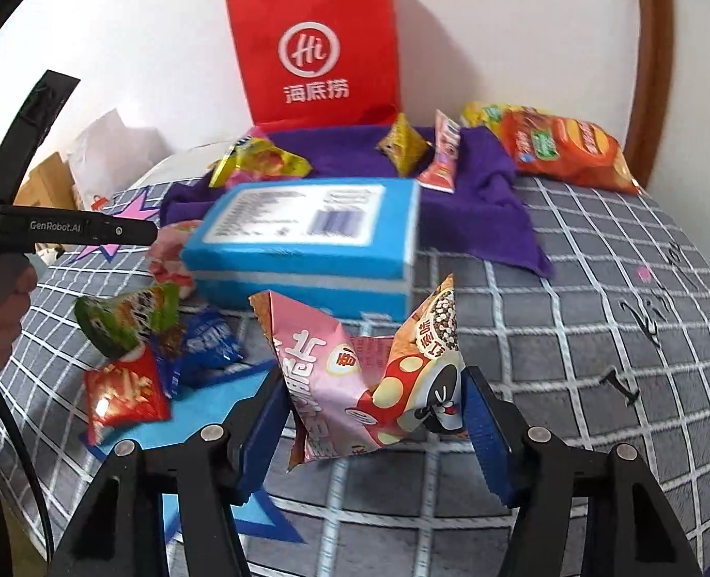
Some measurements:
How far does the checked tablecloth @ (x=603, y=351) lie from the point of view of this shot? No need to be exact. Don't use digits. Six inches
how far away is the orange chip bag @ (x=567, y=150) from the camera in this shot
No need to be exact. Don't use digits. Eleven inches
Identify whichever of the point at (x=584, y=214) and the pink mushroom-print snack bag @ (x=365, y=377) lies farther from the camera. The point at (x=584, y=214)
